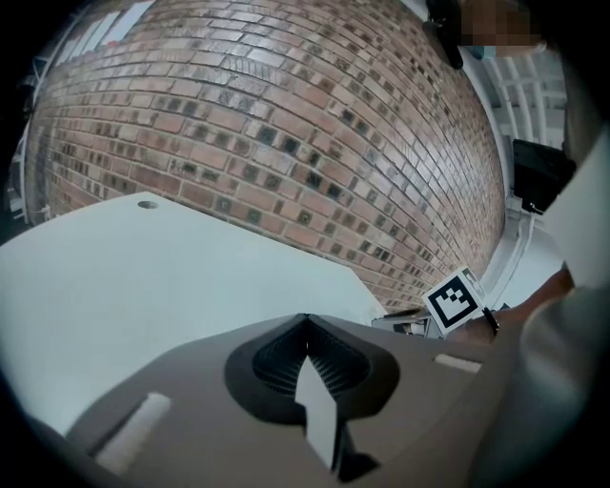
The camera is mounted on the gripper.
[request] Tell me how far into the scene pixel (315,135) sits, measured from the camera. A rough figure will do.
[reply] 0.38 m
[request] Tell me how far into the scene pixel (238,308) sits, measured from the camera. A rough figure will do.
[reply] 0.18 m
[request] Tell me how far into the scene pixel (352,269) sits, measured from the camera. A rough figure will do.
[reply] 0.61 m
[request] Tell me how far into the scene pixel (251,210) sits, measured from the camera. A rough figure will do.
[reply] 0.43 m
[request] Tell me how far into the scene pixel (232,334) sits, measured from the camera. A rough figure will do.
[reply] 0.07 m
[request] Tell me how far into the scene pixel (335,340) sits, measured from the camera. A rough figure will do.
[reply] 0.07 m
